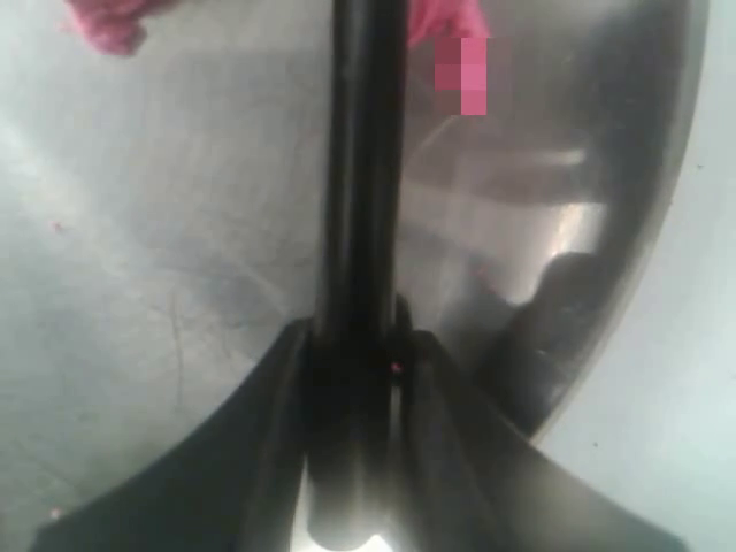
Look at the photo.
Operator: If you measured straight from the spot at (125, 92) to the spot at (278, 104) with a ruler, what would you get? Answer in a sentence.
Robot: The real-world distance between the spot at (125, 92) and the spot at (278, 104) is approximately 2.7 centimeters.
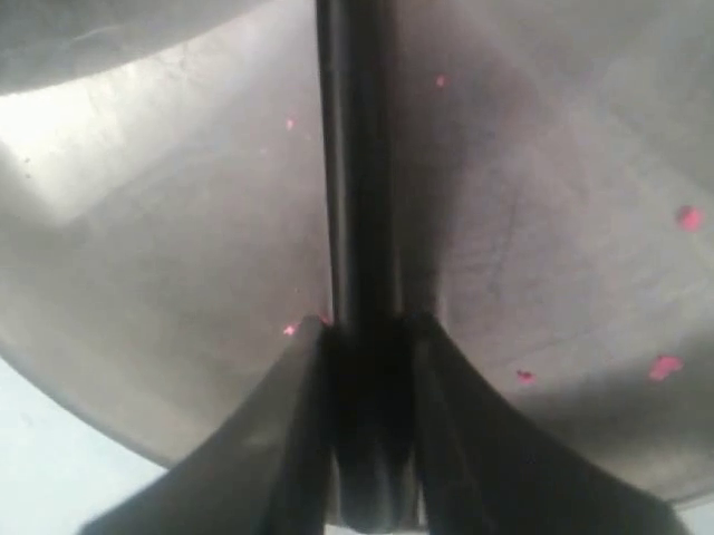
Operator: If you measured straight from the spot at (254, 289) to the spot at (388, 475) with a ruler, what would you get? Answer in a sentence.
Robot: The real-world distance between the spot at (254, 289) and the spot at (388, 475) is approximately 5.0 centimeters.
